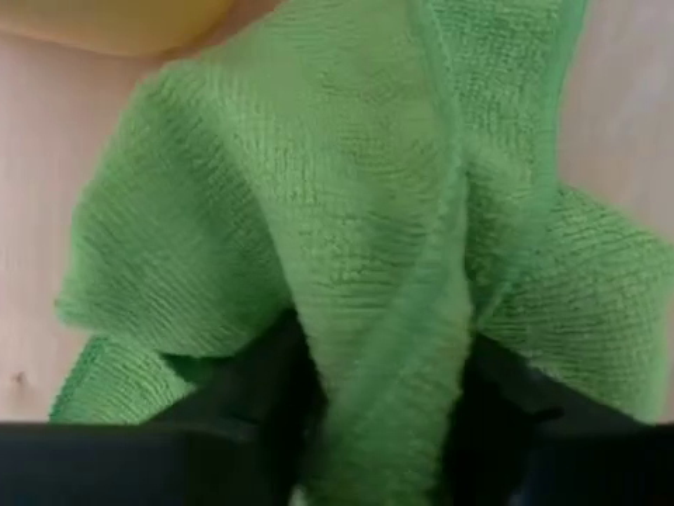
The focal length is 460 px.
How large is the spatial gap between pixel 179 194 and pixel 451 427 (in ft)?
0.23

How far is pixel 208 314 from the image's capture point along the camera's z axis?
9.3cm

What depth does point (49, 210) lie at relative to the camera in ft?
0.45

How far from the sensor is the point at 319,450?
0.08 metres

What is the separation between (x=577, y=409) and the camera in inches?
2.44

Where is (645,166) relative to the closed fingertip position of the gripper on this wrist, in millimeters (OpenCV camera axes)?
(69, -41, 3)

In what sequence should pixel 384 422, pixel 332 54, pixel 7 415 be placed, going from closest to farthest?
pixel 384 422, pixel 332 54, pixel 7 415

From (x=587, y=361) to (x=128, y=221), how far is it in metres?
0.10

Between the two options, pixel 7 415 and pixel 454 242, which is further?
pixel 7 415

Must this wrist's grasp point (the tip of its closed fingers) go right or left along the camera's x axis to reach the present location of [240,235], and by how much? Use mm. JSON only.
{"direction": "left", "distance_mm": 26}

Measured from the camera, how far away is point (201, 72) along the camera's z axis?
8.7 centimetres

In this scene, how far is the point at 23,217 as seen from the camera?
137 millimetres

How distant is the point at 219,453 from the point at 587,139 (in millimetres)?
112

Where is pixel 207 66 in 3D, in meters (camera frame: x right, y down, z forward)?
(-0.025, -0.036, 0.088)

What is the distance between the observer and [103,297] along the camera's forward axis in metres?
0.09

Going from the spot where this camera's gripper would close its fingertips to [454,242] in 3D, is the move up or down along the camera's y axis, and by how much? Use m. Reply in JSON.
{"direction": "up", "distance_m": 0.022}

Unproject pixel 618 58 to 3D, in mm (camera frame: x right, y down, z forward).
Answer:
(68, -47, 111)

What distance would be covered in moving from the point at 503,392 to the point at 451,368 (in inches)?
0.51

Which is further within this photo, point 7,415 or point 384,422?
point 7,415

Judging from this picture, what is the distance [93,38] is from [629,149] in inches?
5.48

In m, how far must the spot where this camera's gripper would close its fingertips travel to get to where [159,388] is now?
0.05

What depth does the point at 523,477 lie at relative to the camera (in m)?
0.06

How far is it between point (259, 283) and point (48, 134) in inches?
3.62

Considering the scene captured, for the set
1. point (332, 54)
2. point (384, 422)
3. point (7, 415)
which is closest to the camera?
point (384, 422)

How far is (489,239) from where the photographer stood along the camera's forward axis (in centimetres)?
8.9

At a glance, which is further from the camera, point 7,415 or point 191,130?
point 7,415

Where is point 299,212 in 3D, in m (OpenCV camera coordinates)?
(-0.006, -0.007, 0.079)
